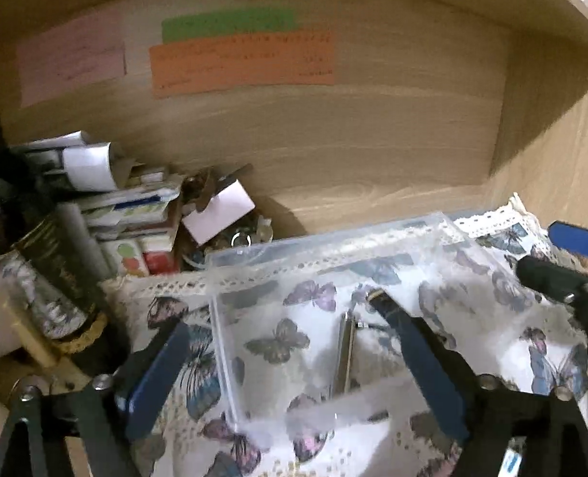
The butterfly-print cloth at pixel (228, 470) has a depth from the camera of 16 centimeters.
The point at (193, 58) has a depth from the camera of 26 centimeters.
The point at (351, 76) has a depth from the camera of 31 centimeters.
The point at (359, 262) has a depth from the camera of 35 centimeters.
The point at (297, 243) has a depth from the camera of 27 centimeters.
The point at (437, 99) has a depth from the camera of 35 centimeters.
